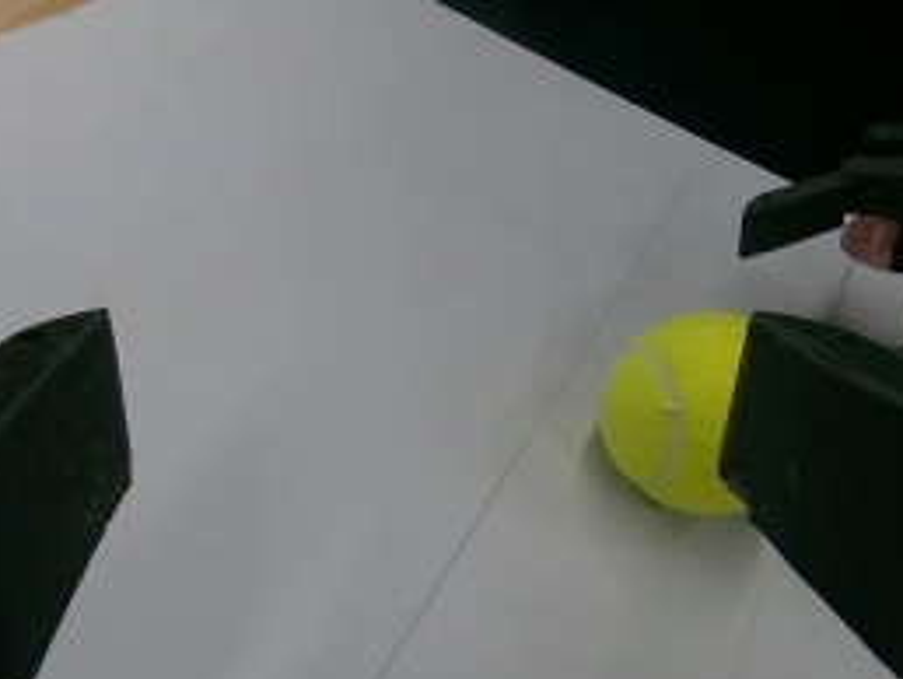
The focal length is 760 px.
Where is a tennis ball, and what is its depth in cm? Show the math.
Location: (670, 383)
Opposite edges: (671, 505), (674, 320)
Size in the image = √((674 - 671)² + (505 - 320)²) = 185 px
True size ≈ 5.9 cm
Depth = focal length × true size / size in the image = 760 × 5.9 / 185 = 24.2 cm
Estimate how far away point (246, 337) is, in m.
0.27
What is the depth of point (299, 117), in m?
0.36
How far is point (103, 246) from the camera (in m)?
0.28
